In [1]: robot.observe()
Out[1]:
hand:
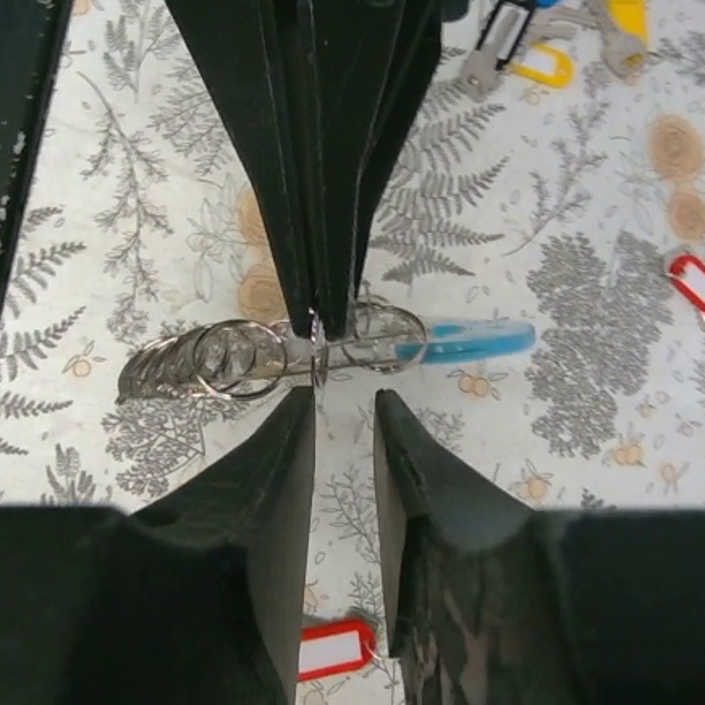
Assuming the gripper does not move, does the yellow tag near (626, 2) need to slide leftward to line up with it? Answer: Yep.
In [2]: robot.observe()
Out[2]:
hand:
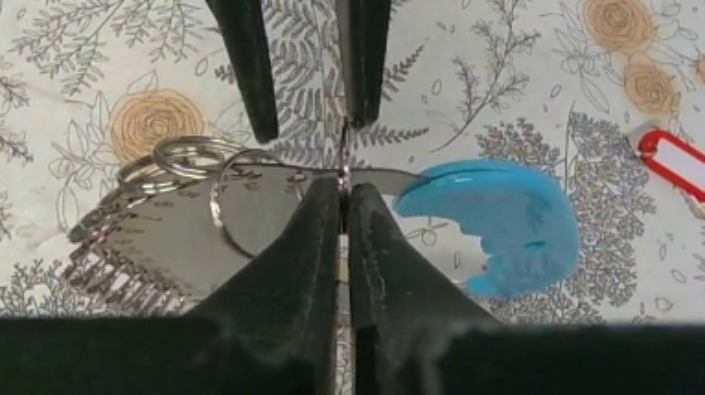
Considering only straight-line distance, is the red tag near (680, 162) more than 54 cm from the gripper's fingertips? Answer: Nope.
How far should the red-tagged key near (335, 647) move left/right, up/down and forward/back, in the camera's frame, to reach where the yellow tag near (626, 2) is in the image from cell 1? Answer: Right: 16.9 cm, up: 34.1 cm, forward: 7.0 cm.
